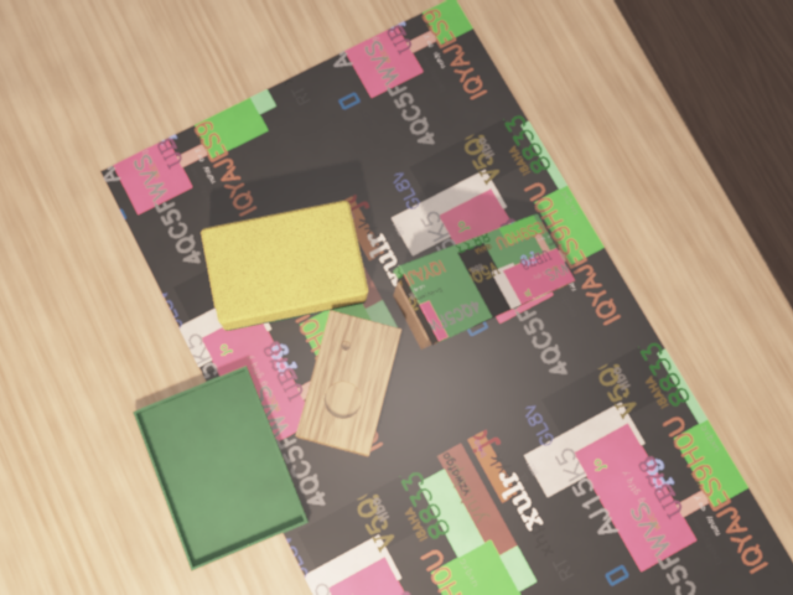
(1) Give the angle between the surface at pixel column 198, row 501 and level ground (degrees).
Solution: approximately 0 degrees
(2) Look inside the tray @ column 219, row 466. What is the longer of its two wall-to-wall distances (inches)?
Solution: approximately 4.7 inches
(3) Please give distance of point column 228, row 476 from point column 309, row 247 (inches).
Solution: approximately 7.1 inches
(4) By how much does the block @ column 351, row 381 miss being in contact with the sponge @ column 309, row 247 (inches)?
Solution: approximately 0.2 inches
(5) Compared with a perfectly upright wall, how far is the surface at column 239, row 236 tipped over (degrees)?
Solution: approximately 90 degrees
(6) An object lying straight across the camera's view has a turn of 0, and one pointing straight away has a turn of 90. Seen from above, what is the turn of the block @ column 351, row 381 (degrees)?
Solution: approximately 76 degrees
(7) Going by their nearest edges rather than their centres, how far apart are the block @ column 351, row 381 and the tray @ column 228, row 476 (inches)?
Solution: approximately 0.6 inches
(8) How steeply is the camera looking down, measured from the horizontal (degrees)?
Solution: approximately 78 degrees
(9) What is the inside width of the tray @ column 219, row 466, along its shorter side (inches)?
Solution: approximately 3.4 inches
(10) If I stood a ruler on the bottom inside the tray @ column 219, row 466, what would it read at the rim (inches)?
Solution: approximately 0.4 inches
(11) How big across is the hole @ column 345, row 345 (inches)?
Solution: approximately 0.3 inches
